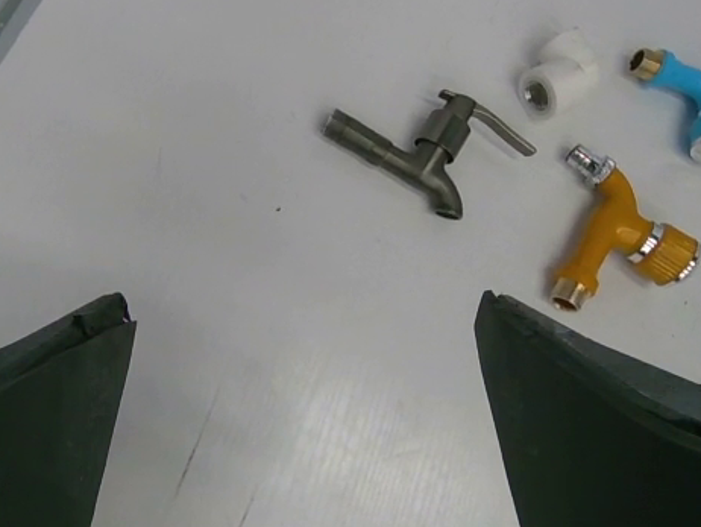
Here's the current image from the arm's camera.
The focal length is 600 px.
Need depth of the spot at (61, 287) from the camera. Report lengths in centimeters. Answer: 33.6
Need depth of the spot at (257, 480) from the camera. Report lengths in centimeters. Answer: 34.2
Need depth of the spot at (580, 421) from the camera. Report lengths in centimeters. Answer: 9.7
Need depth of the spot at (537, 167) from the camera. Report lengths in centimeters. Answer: 42.5
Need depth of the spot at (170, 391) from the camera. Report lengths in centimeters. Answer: 33.9
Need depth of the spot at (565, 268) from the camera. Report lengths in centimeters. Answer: 40.0
